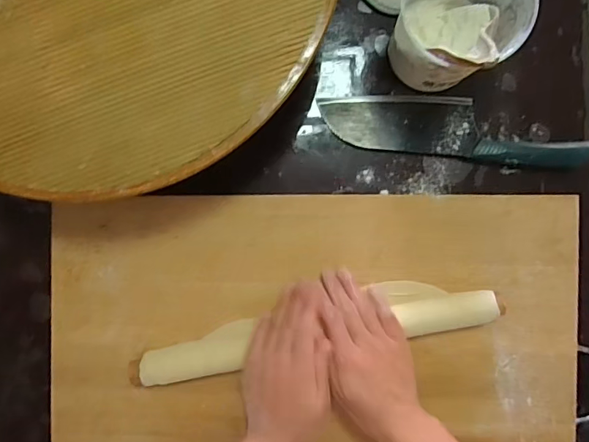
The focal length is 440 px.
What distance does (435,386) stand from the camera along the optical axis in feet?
1.535

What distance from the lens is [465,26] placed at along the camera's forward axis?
1.506 feet

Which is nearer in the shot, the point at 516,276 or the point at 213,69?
the point at 213,69

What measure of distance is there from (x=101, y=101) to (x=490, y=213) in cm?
39.9

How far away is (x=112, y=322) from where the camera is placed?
0.470 m

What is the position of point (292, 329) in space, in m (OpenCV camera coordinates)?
(-0.003, 0.107, 0.430)

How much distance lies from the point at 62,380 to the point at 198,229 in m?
0.227

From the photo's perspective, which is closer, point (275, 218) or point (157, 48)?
point (157, 48)

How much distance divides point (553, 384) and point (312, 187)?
334mm

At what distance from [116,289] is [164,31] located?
271 millimetres

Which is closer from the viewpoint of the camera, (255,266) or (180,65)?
(180,65)

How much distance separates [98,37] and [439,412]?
494 mm

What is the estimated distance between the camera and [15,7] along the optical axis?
14.68 inches

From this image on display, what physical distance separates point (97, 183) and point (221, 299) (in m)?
0.188

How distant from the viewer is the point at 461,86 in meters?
0.514

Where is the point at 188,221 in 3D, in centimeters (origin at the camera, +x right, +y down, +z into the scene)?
(-11.8, 0.1, 47.5)

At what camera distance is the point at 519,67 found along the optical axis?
20.16 inches

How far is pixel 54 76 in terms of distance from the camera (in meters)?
0.374

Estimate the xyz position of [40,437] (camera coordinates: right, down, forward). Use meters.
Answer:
(-0.306, 0.260, 0.497)

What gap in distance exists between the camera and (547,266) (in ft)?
1.599

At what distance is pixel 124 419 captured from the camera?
47.1 centimetres
